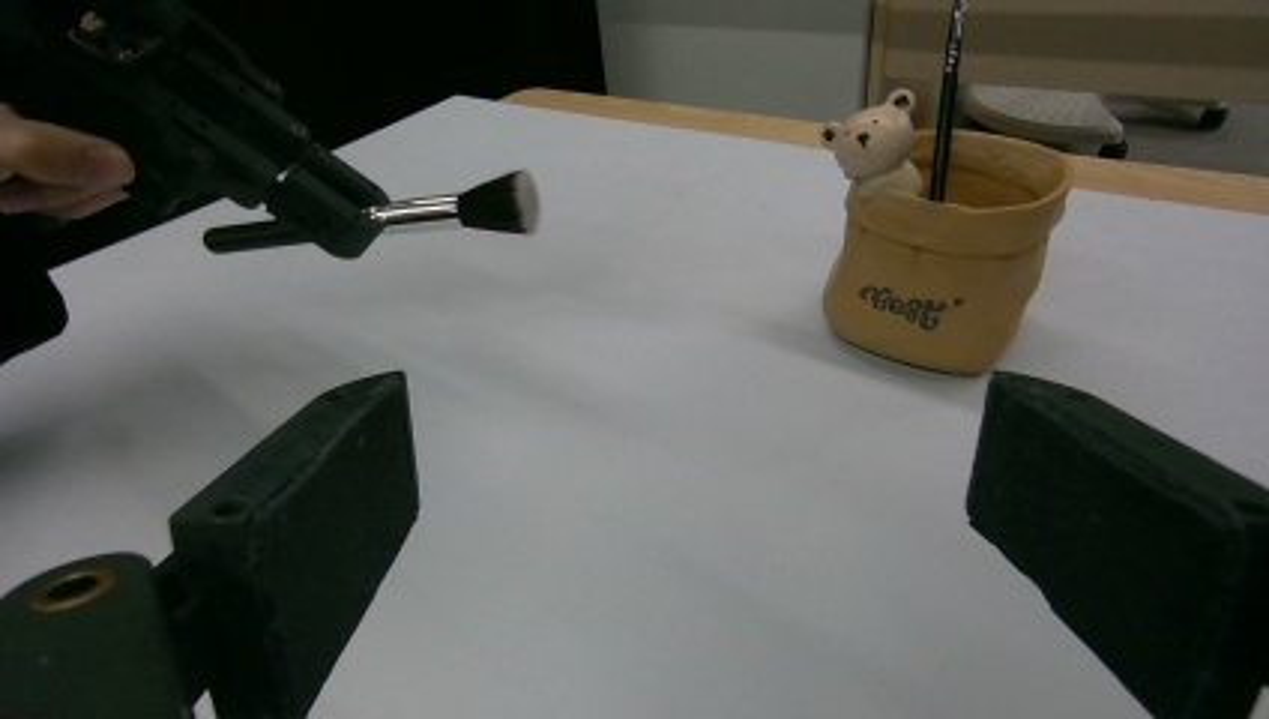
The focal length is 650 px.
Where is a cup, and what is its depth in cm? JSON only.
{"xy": [932, 286], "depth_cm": 24.4}
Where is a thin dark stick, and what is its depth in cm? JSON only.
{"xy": [941, 127], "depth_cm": 26.5}
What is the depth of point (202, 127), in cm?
23.5
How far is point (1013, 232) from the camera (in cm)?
22.3
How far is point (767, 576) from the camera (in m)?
0.209
